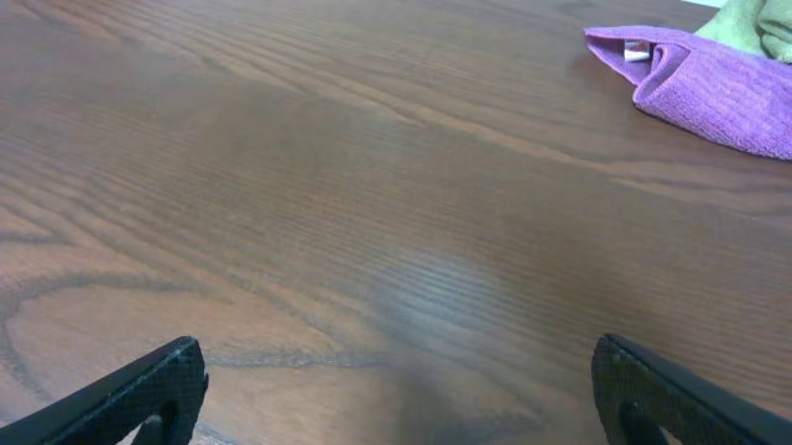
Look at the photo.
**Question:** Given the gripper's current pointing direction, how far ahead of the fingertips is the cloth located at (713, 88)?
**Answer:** 25.2 centimetres

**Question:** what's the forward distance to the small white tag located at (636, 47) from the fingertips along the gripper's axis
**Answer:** 31.9 centimetres

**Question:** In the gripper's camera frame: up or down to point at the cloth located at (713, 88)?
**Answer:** Up

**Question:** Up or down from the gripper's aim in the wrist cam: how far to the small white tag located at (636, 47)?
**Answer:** 6.5 centimetres up

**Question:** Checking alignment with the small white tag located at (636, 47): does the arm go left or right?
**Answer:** Right

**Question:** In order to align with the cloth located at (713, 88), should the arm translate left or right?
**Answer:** Right

